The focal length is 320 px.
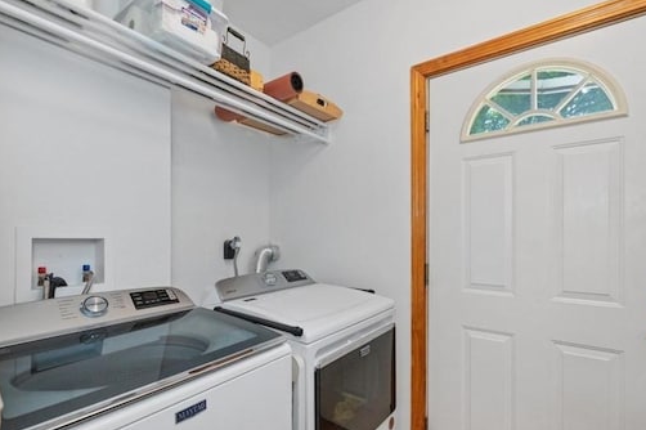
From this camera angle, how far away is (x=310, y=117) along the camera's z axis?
6.60 ft

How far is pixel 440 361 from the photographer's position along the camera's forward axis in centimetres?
167

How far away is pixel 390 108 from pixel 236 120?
37.2 inches

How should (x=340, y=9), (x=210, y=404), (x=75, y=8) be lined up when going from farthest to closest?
(x=340, y=9)
(x=75, y=8)
(x=210, y=404)

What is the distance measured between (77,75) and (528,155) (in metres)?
1.96

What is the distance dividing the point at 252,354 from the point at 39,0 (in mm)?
1296

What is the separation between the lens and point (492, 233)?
5.16ft

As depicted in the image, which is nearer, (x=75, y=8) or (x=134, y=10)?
(x=75, y=8)

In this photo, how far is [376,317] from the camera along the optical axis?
5.02 ft

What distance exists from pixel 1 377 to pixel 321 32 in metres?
2.31

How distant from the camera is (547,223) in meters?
1.43

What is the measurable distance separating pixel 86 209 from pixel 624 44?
7.49 ft

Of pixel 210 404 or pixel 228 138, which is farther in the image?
pixel 228 138

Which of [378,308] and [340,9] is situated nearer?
[378,308]

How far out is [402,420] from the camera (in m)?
1.74

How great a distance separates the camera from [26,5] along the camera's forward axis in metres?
1.07

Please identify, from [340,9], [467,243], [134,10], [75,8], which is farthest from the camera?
[340,9]

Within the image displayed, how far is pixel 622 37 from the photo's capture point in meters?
1.33

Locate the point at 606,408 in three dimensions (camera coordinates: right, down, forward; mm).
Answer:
(1169, 800, 1265)

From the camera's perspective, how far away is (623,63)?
1.32m

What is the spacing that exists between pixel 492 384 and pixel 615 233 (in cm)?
87

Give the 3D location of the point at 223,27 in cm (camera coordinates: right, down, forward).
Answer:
(-43, -80, 144)

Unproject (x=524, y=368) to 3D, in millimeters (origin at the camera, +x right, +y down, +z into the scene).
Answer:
(940, 720, 1449)
